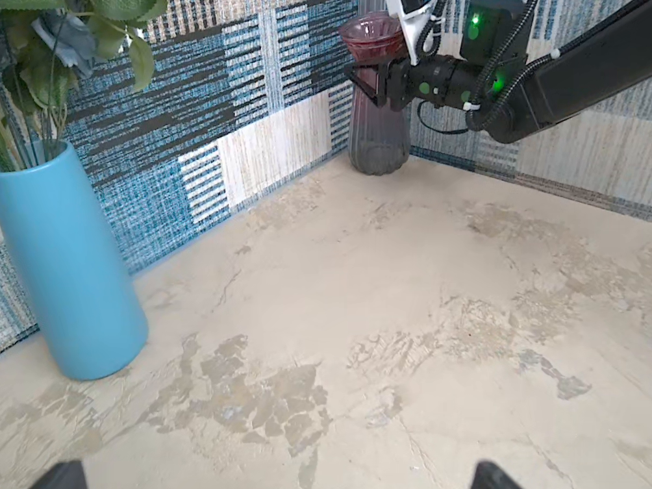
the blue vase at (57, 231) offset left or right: 17.7 centimeters to the left.
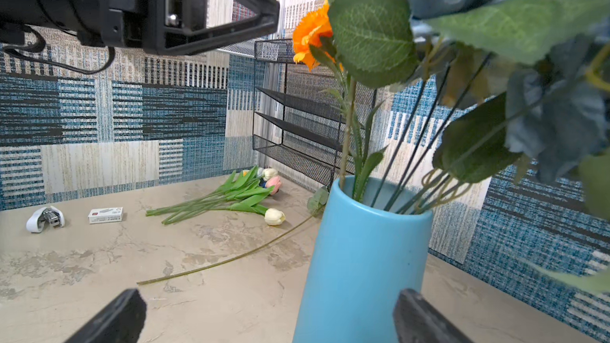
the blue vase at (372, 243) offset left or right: 6.9 centimeters to the right.
